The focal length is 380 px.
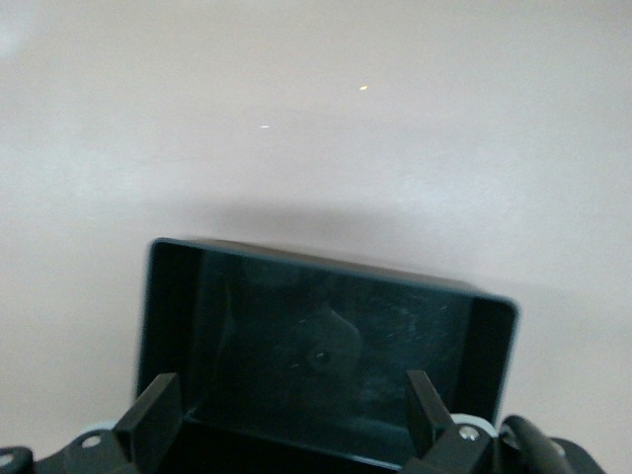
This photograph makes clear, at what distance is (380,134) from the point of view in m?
0.406

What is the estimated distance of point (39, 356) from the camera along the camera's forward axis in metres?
0.486

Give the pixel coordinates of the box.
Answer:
[336,265]

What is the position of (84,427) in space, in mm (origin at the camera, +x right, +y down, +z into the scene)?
(-298, 240, 482)

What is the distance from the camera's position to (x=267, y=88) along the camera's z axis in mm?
419

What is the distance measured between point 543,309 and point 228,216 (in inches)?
13.94

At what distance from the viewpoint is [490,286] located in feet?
1.318

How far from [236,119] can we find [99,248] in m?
0.231

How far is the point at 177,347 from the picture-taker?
1.386 ft

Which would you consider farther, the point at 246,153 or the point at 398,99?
the point at 246,153

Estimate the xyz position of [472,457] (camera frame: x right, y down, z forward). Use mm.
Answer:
(38, 54, 93)

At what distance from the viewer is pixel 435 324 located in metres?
0.411

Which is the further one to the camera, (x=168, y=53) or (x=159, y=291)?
(x=168, y=53)

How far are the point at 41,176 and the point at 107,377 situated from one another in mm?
263

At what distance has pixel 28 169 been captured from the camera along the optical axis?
1.538 ft

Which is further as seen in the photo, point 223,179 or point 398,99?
point 223,179

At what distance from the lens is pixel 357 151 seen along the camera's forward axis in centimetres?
41.1

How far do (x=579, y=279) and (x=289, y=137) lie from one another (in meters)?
0.337
